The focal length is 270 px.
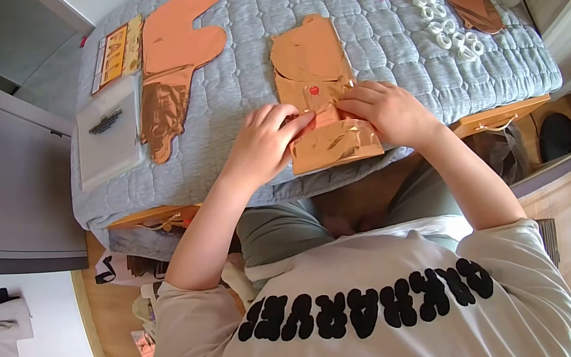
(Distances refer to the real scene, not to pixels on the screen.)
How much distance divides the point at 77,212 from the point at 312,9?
0.675 meters

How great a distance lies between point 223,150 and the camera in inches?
17.35

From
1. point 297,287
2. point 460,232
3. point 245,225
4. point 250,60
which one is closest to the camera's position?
point 297,287

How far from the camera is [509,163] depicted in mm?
790

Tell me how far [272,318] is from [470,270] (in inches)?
9.01

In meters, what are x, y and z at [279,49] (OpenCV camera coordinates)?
(-0.010, -0.229, 0.445)

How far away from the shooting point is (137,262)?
43.24 inches

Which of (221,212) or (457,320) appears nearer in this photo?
(457,320)

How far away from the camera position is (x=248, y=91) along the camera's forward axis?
1.474 feet

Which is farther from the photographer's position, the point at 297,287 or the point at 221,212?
the point at 221,212

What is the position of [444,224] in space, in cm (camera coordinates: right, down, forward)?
(34.8, 10.3, 51.8)

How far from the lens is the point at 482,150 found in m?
0.859

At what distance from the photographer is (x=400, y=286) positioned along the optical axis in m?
0.261

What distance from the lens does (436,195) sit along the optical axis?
0.556m

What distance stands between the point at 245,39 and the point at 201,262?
1.320 ft

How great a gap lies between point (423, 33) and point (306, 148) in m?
0.313

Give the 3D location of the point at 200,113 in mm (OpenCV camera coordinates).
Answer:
(-151, -115, 459)

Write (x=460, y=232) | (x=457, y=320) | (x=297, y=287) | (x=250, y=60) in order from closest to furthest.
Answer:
(x=457, y=320) < (x=297, y=287) < (x=250, y=60) < (x=460, y=232)

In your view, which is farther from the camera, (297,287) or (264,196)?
(264,196)

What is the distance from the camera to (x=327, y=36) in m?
0.422

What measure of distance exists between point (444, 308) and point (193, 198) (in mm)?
419

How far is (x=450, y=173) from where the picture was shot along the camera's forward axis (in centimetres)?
34.1

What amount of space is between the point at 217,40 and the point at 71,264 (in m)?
1.550
